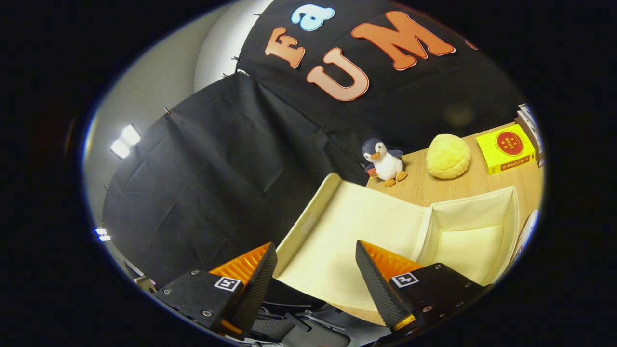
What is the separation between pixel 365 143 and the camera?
0.627m

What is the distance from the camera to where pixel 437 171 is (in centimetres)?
38.9

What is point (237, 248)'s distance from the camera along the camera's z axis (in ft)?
2.324

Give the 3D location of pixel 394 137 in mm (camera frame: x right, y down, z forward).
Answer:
(441, -270, 762)

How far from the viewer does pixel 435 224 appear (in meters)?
0.257

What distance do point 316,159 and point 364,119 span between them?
1.387 feet

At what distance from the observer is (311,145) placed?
0.993 m

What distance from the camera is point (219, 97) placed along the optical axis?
2.481 ft

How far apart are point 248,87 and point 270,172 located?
2.309 ft

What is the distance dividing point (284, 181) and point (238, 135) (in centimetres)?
41.8

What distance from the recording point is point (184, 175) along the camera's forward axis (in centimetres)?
63.4

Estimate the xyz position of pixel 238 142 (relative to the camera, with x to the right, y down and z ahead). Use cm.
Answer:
(-42.9, -24.1, 80.6)

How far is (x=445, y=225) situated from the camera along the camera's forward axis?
259mm

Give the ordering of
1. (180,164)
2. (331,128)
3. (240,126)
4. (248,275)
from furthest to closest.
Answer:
1. (331,128)
2. (240,126)
3. (180,164)
4. (248,275)

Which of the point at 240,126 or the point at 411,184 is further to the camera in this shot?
the point at 240,126

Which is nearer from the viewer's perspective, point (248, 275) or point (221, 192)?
point (248, 275)

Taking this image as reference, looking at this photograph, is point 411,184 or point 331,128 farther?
point 331,128

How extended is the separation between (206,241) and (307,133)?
953mm

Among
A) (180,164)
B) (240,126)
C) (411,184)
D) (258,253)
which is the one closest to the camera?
(258,253)

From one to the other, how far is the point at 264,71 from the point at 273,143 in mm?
591

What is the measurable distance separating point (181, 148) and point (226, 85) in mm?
591

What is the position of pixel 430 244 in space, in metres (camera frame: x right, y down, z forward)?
(0.239, 0.151, 0.233)

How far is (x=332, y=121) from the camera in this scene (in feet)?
2.994
